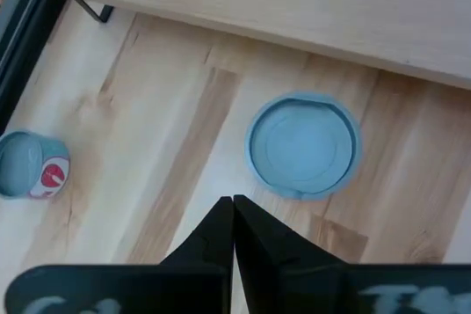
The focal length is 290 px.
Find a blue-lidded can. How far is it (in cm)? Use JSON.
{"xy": [29, 156], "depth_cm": 25.6}
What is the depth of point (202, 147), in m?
0.242
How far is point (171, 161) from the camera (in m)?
0.248
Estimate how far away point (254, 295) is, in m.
0.077
